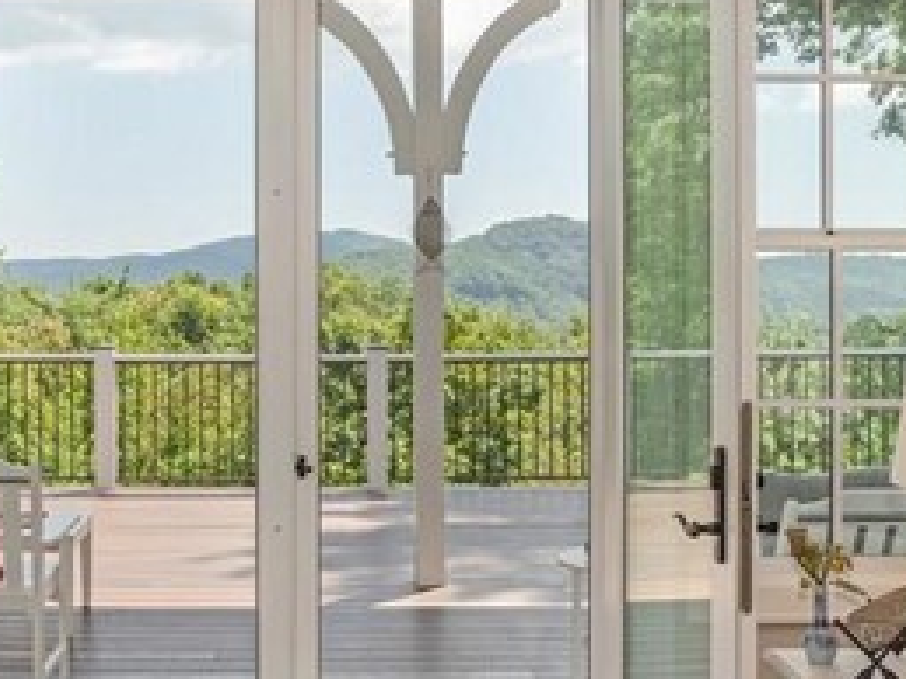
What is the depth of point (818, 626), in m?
2.898
